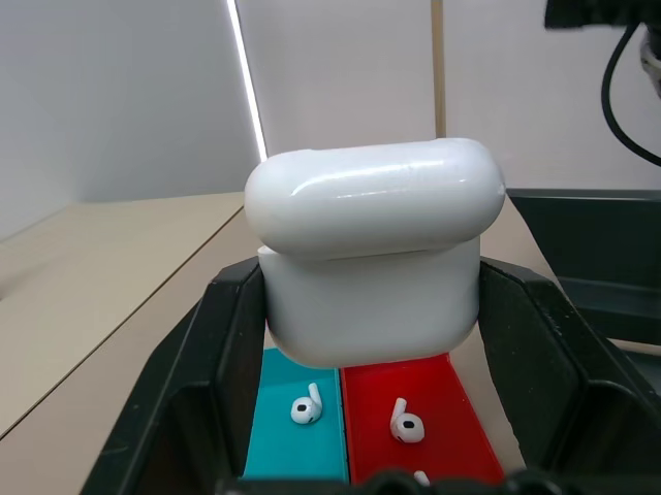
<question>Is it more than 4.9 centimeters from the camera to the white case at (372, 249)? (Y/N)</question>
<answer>Y.</answer>
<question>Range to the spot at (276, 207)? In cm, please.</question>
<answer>7.5</answer>
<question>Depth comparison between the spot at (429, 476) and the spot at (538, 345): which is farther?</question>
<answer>spot at (429, 476)</answer>
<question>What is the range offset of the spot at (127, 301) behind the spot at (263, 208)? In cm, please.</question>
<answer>34.5</answer>
